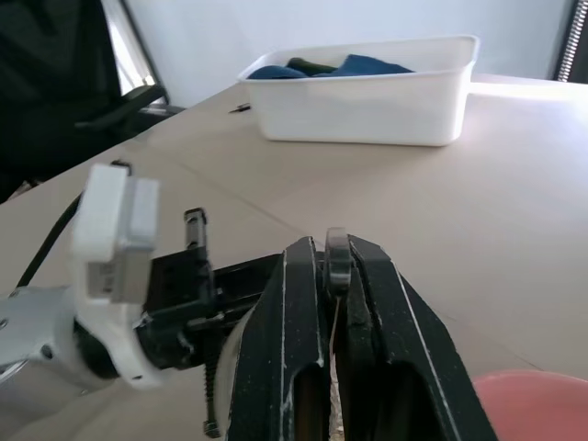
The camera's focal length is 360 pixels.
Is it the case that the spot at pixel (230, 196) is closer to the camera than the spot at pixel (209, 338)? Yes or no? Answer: No.
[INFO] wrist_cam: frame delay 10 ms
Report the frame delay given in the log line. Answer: The log line gives a frame delay of 10 ms.
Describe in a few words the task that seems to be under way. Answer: Gripping and moving a shiny metal utensil
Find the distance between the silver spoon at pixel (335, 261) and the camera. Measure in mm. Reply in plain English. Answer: Relative to the camera, the silver spoon at pixel (335, 261) sits at a depth of 67 mm.
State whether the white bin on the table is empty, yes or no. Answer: No, it has cloth in it
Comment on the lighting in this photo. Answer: Bright light falls on the far side of the table, while the dark gripper in the foreground shows little detail.
